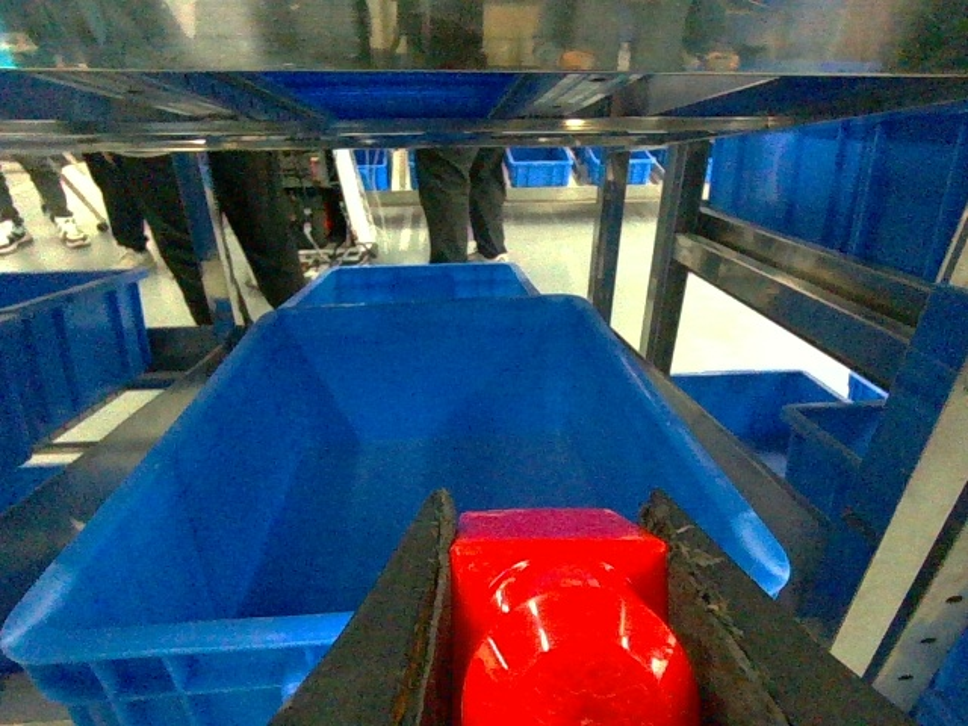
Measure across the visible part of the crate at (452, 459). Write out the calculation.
Physical size ≈ 35.4 cm
Edge pixels: (55, 561), (669, 404)
Apparent size = √((669 − 55)² + (561 − 404)²) = 634 px
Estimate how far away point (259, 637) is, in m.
0.23
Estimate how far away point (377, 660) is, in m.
0.07
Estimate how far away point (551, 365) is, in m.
0.68
